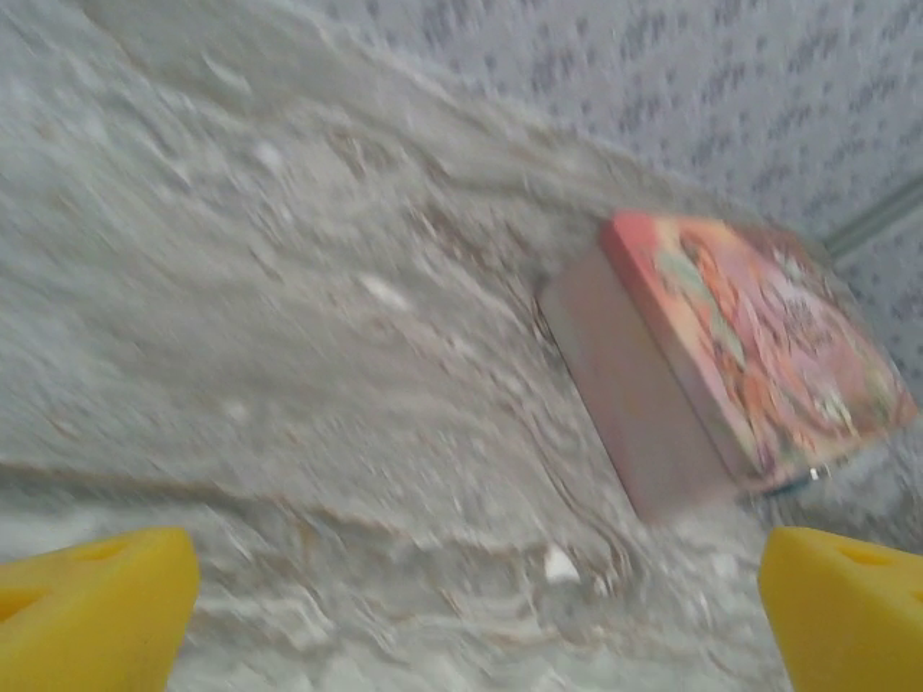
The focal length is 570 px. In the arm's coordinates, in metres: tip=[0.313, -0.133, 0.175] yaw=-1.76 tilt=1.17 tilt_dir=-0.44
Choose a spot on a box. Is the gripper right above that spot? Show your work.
Box: pixel (736, 346)
Going straight down, the gripper lands at: (255, 678)
Offset right in the image ~ 0.217 m
Offset up in the image ~ 0.174 m
Image right, in the arm's axes = (cos(yaw), sin(yaw)) = (cos(-1.76), sin(-1.76)) = (-0.188, -0.982)
Image up, in the arm's axes = (-sin(yaw), cos(yaw)) = (0.982, -0.188)
Move = offset right * image right + offset up * image up = 0.217 * (-0.188, -0.982) + 0.174 * (0.982, -0.188) = (0.130, -0.246) m
Target = tip + move = (0.313, -0.133) + (0.130, -0.246) = (0.443, -0.379) m
Distance to move = sqrt(0.130**2 + (-0.246)**2) = 0.278 m
Lined up (within 0.02 m)? 0.278 >= 0.02, so no
